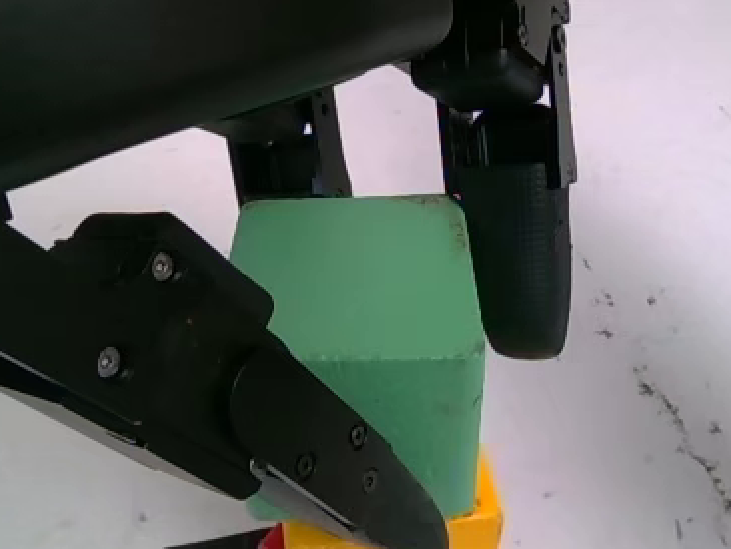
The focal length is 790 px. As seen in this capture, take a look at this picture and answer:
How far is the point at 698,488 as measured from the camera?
0.28 meters

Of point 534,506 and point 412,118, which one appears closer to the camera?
point 534,506

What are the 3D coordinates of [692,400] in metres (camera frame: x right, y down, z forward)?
(0.126, 0.048, 0.302)

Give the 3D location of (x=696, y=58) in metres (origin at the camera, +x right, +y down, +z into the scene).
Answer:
(0.205, -0.134, 0.471)

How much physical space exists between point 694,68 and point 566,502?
0.31 metres

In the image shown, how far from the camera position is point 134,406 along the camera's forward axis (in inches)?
3.50

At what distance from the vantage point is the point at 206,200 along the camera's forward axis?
14.25 inches

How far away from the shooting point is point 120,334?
0.09 m

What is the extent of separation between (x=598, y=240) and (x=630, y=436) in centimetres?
10.3

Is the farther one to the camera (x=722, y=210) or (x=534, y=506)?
(x=722, y=210)

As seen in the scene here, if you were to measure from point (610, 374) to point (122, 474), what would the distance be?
0.609ft

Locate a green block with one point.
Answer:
(364, 320)

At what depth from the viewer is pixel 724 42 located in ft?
1.59

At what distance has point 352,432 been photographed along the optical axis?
0.380 feet

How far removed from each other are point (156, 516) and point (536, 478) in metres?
0.13

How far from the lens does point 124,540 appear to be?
0.26m

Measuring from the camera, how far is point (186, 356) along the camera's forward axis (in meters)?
0.09

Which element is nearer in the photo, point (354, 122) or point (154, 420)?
point (154, 420)
